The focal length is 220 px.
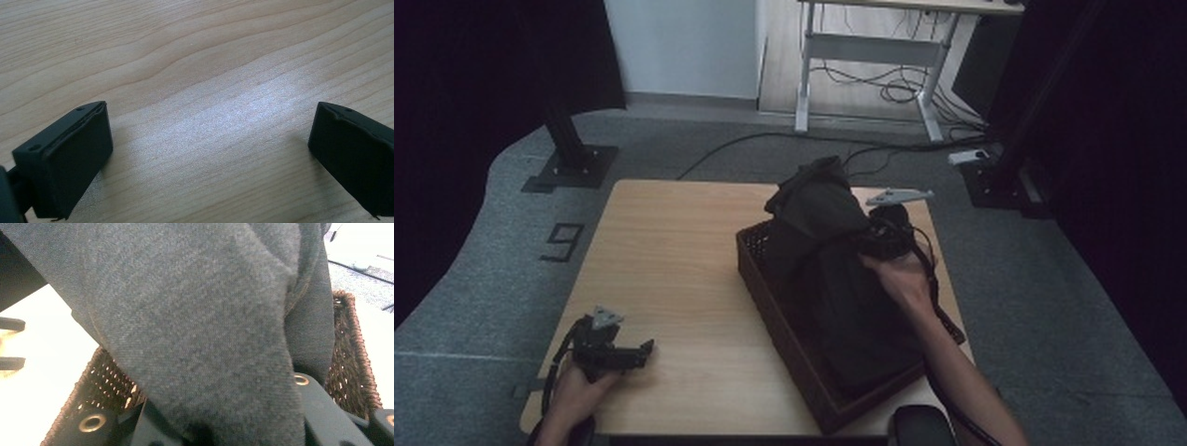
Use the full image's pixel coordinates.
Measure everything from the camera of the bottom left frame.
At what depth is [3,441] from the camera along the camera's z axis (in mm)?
308

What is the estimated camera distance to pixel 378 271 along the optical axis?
1.30 m

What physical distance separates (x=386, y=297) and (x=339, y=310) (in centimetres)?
132.0

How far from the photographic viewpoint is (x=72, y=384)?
1.142ft

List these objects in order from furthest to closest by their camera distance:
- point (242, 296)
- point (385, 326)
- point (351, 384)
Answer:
point (385, 326), point (351, 384), point (242, 296)

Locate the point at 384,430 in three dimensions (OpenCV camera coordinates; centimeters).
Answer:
(5.3, 2.7, 6.0)

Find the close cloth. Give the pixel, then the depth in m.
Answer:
(200, 312), 0.057 m

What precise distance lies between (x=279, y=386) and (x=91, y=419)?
2.27 inches

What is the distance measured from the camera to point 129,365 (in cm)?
6.3

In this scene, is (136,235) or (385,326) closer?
(136,235)

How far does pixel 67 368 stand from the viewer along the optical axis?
1.208 feet

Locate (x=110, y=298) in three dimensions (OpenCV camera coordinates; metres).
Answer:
(-0.026, -0.011, 0.065)

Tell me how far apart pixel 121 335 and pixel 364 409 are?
0.672ft

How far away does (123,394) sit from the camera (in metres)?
0.28

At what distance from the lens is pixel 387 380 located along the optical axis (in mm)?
290

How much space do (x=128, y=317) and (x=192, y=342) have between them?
21 mm

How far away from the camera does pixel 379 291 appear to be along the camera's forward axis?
1.21m

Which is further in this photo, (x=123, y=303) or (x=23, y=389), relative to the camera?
(x=23, y=389)
